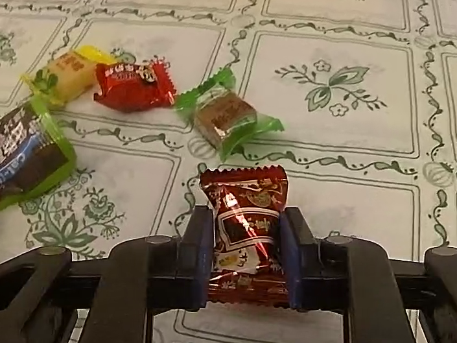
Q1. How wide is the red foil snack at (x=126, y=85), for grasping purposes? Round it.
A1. 2 cm

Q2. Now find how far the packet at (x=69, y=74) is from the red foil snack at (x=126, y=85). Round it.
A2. 4 cm

